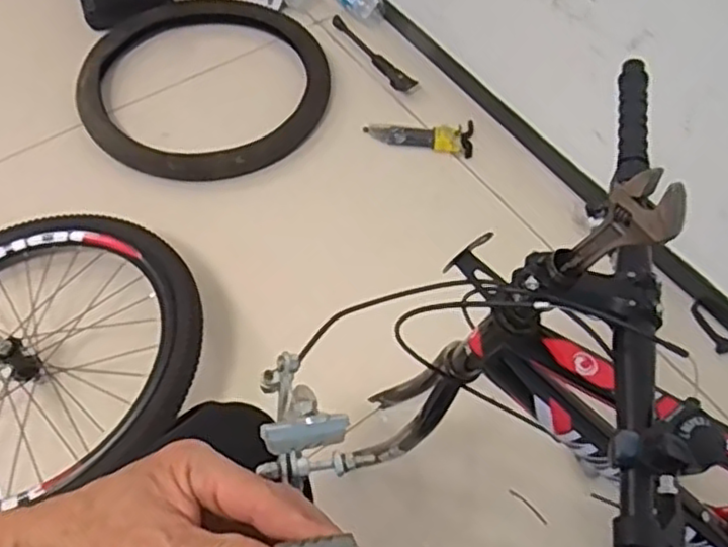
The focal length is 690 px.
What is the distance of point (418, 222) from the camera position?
1239 millimetres

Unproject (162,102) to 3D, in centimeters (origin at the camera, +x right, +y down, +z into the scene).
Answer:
(-39.3, -33.3, 135.8)

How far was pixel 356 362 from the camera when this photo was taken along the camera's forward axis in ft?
3.388

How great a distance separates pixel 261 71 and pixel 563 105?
59.7cm

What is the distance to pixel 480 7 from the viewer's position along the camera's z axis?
3.997 feet

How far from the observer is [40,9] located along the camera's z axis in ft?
5.691

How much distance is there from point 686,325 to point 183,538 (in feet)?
3.269

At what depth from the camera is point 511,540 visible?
3.146 ft

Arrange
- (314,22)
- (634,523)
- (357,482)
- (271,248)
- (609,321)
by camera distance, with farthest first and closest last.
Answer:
1. (314,22)
2. (271,248)
3. (357,482)
4. (609,321)
5. (634,523)

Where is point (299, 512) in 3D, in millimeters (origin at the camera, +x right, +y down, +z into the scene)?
(-30, 112, 328)

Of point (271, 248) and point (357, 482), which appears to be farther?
point (271, 248)

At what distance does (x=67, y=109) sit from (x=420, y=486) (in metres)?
1.409

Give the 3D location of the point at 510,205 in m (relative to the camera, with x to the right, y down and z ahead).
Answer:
(0.261, -0.121, 1.236)

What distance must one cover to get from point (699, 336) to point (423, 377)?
19.75 inches

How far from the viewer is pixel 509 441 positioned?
986 millimetres

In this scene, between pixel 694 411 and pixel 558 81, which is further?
pixel 558 81

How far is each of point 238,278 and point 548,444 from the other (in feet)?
1.882

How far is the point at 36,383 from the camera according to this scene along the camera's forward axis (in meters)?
1.025

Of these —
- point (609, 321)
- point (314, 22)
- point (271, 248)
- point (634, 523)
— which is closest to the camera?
point (634, 523)

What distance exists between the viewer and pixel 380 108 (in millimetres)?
1336

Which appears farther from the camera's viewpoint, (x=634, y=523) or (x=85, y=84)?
(x=85, y=84)

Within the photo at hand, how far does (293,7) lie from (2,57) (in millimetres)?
833

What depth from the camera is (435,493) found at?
1.012 meters
